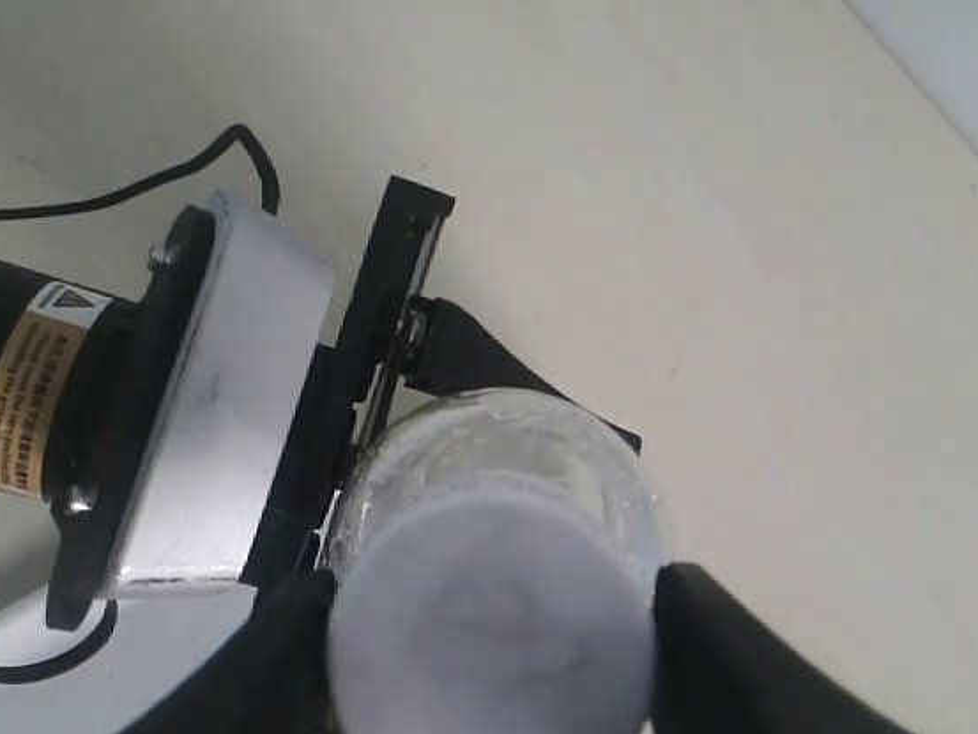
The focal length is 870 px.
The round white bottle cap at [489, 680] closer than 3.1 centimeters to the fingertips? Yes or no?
yes

